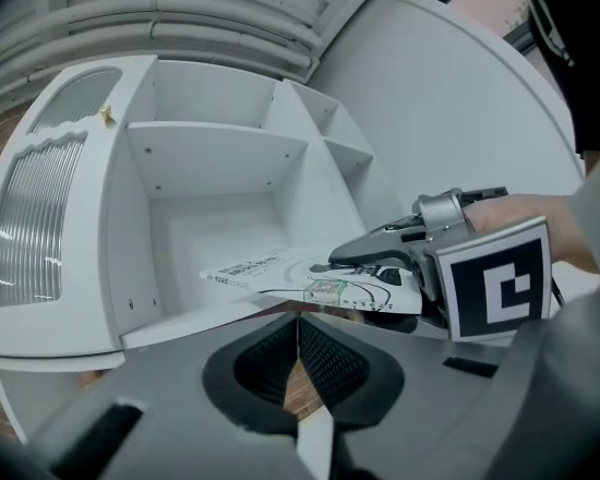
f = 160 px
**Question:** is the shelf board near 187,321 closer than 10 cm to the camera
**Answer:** no

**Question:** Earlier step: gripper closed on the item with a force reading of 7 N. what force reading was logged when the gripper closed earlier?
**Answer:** 7 N

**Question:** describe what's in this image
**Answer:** A gripper with a black-and-white square marker holds a flat white printed item in front of an empty white cabinet, with a second gripper's jaws in the foreground.

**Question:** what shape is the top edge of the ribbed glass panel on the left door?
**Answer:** It's wavy, with a scalloped curve along the top.

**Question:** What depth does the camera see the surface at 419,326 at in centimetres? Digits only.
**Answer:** 8.8

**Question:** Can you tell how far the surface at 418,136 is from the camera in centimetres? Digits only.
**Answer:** 64.0

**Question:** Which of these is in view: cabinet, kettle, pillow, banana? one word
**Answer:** Cabinet

